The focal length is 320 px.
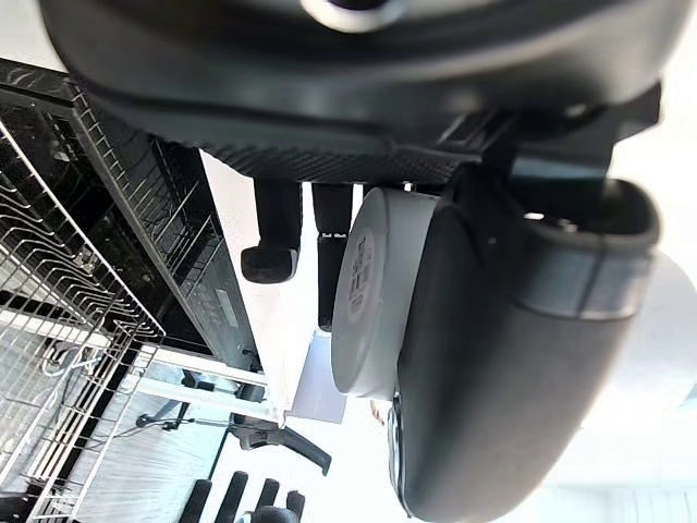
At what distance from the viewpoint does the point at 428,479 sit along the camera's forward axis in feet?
0.224

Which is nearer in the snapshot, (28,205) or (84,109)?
(84,109)

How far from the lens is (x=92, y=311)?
0.525 meters

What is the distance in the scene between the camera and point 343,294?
10.9cm

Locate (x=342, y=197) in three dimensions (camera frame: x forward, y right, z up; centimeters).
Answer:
(14.0, -0.9, 3.4)

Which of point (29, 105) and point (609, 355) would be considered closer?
point (609, 355)

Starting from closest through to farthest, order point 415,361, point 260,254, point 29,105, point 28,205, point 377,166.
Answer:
point 415,361 → point 377,166 → point 260,254 → point 29,105 → point 28,205

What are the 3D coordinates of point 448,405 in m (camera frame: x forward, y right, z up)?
(0.059, 0.015, -0.024)

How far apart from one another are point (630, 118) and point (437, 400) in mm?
54

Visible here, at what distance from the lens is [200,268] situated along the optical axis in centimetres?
39.0

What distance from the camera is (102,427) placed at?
1.823ft

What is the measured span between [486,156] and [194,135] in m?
0.050

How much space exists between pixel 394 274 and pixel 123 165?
0.941 feet

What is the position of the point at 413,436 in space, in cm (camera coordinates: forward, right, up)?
(6.8, 1.0, -3.4)

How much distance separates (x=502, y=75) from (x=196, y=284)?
43.9cm

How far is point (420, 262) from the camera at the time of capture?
0.070 metres

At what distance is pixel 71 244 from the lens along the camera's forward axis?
0.391 meters

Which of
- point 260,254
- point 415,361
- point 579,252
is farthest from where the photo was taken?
point 260,254

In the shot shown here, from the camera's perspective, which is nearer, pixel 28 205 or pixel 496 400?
pixel 496 400

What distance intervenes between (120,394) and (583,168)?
29.83 inches

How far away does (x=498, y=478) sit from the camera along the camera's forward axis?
6.4cm

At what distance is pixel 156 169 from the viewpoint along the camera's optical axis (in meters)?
0.275

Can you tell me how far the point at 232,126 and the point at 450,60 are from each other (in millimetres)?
34
